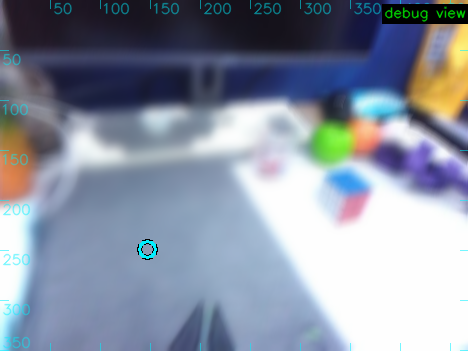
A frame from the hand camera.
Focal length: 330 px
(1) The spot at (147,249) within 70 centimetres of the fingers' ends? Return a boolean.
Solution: True
